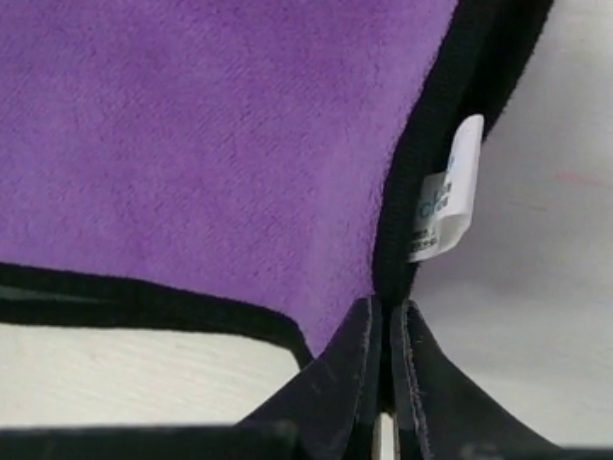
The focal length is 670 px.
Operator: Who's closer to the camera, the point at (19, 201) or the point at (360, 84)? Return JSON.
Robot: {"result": "point at (360, 84)"}
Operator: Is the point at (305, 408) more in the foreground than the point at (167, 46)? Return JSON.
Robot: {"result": true}
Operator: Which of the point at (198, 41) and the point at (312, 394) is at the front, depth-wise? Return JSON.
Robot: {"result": "point at (312, 394)"}
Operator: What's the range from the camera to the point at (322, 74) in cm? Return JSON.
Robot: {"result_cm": 20.3}
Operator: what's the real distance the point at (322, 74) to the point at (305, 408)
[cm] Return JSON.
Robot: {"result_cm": 13.5}
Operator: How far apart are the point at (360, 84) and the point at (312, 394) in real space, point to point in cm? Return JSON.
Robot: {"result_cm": 12.5}
